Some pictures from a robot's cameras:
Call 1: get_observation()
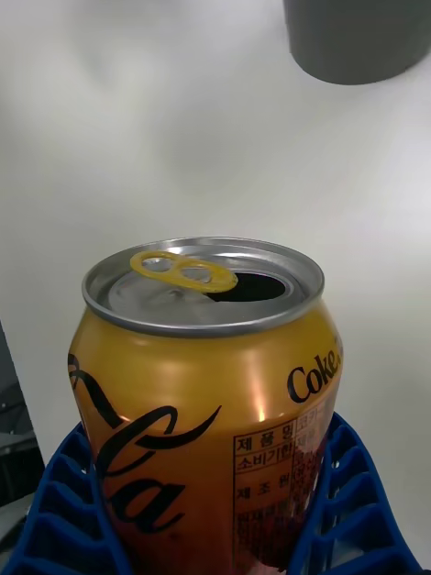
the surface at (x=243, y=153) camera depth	0.395 metres
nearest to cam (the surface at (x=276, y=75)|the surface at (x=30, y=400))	the surface at (x=30, y=400)
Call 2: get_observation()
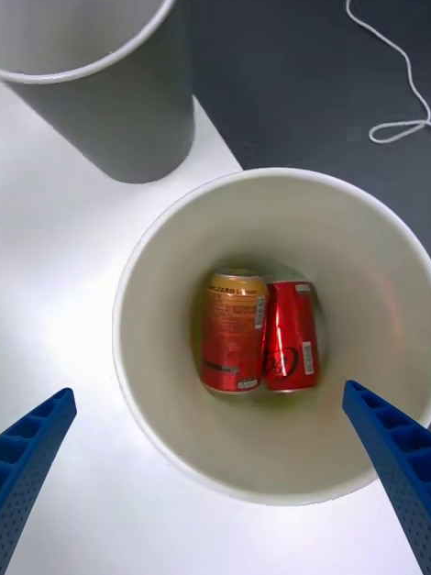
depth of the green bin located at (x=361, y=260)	0.285 metres
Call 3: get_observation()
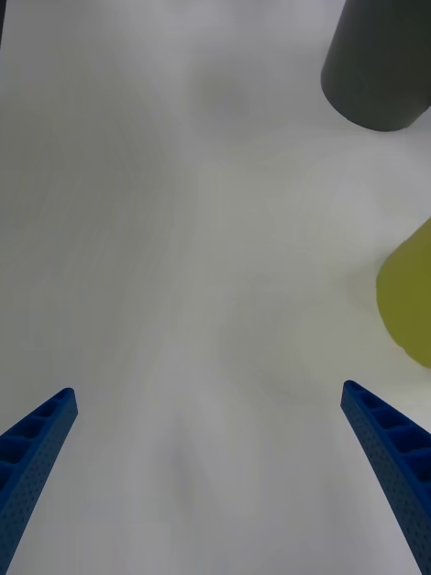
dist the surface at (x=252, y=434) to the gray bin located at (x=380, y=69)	0.440 metres
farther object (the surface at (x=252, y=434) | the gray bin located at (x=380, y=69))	the gray bin located at (x=380, y=69)
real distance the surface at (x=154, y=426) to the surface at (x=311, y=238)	0.270 metres
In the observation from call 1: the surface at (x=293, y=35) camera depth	0.388 metres
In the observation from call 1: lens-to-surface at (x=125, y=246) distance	0.387 metres
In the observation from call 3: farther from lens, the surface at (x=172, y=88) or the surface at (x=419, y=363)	the surface at (x=172, y=88)
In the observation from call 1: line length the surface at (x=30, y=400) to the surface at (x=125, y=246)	0.182 metres
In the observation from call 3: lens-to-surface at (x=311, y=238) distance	0.428 metres
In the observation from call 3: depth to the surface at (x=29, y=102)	0.442 metres
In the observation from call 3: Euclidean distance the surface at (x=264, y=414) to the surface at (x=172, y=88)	0.426 metres
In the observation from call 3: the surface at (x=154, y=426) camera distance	0.328 metres
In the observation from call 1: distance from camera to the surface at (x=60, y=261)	0.401 metres
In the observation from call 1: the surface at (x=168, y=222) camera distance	0.385 metres
